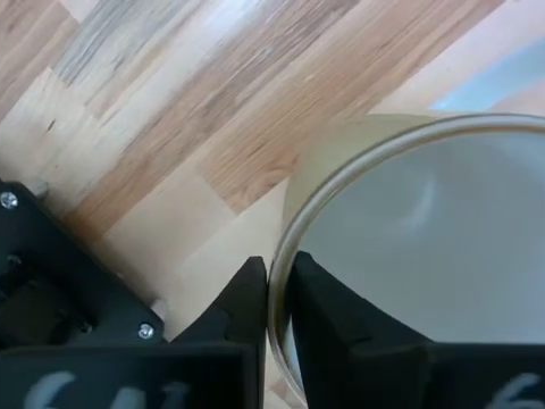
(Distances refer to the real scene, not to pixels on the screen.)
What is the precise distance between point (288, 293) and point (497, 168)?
0.080m

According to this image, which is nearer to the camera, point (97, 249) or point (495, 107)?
point (495, 107)

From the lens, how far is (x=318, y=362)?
0.071m

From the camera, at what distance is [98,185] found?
0.688ft

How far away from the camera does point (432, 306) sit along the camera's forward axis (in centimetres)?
13.5

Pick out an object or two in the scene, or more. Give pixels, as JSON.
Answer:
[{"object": "white mug", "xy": [442, 250]}]

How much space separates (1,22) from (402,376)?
9.52 inches

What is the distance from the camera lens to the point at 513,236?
0.129m

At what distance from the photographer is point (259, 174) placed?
0.203 metres

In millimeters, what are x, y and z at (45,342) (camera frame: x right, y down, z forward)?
(-111, 68, 169)

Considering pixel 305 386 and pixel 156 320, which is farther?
pixel 156 320

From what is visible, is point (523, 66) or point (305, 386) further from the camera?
point (523, 66)

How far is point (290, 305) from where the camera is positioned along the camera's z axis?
0.300 ft

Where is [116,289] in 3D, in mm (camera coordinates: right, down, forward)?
(-92, 50, 209)

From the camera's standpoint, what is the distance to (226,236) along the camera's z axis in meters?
0.216

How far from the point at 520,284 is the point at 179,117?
6.54 inches

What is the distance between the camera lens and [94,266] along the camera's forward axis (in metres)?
0.205

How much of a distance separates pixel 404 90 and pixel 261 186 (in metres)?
0.087
